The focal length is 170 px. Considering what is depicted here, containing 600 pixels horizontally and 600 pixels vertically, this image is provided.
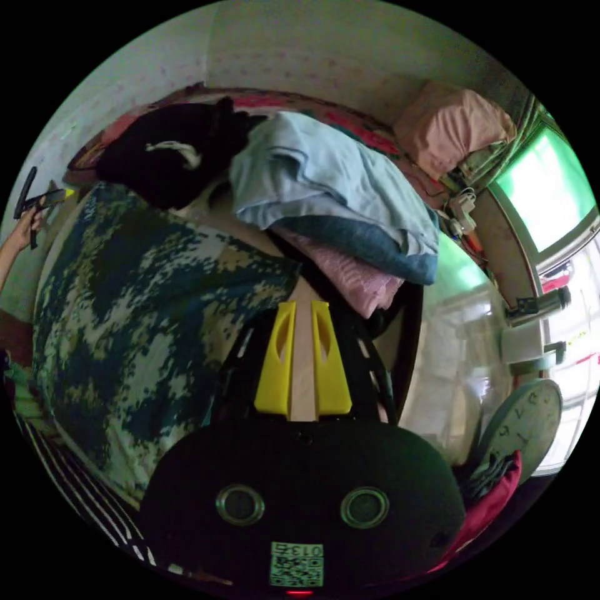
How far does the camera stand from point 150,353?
18.9 cm

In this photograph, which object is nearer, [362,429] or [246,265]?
[362,429]

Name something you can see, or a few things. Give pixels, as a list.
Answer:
- clock (522, 424)
- dark garment (169, 150)
- t-shirt (143, 312)

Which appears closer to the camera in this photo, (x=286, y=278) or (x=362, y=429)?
(x=362, y=429)

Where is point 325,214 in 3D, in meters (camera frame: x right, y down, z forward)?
(0.024, -0.098, 0.172)

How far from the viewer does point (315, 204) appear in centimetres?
16.5

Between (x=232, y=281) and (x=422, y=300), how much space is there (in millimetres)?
327

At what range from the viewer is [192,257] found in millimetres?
238

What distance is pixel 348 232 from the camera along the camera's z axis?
18.8 cm

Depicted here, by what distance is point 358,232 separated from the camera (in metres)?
0.185

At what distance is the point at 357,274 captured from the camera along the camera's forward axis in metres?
0.248

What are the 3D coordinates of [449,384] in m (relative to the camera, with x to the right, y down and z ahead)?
(0.279, 0.148, 0.243)

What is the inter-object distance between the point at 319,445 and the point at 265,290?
0.743ft

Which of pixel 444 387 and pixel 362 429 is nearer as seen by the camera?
pixel 362 429

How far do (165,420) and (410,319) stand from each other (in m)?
0.425

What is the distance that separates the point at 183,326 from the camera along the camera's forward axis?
211 millimetres

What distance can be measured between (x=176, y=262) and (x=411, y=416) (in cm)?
45.9

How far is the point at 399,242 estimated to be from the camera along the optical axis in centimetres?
18.8
